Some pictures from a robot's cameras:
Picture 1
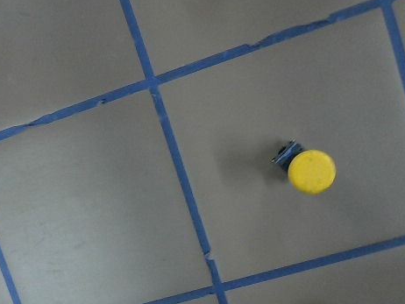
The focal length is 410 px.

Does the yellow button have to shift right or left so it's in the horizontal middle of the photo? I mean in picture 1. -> left
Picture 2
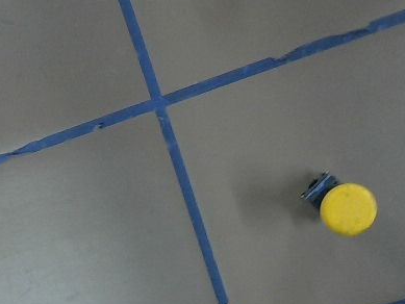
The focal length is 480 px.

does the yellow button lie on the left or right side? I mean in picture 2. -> right
